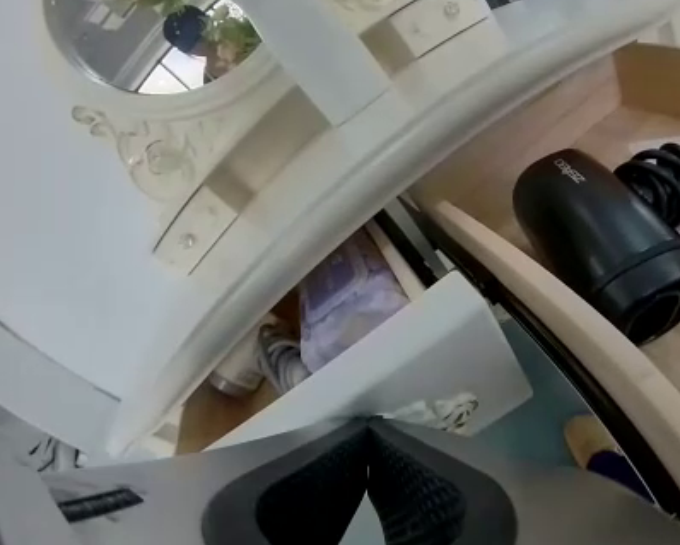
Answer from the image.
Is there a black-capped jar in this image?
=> no
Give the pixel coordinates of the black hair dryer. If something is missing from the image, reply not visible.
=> (607, 253)
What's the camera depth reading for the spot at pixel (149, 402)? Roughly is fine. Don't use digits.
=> twenty centimetres
